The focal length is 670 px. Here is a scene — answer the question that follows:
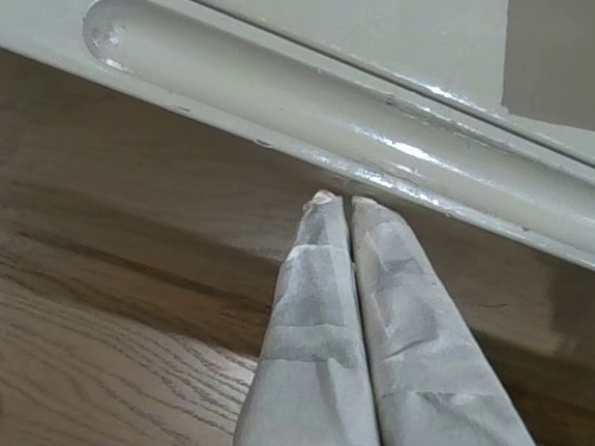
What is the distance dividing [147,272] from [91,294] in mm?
59

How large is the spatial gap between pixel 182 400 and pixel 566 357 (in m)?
0.45

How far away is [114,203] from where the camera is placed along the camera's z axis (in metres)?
0.69

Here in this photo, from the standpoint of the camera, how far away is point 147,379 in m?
0.67

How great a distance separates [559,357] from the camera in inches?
30.78

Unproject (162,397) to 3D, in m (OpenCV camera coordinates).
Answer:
(-0.137, 0.178, 0.673)

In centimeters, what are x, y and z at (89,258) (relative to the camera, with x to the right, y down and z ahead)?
(-21.0, 3.6, 67.3)

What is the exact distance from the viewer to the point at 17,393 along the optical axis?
64.0cm

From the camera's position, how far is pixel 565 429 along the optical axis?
2.549 ft

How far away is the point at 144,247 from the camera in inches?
27.08

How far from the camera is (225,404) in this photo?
68.6 centimetres

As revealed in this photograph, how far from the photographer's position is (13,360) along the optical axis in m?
0.64

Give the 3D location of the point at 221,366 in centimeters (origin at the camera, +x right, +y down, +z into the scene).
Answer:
(-7.9, 15.0, 69.1)

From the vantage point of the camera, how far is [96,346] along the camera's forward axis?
2.177 ft
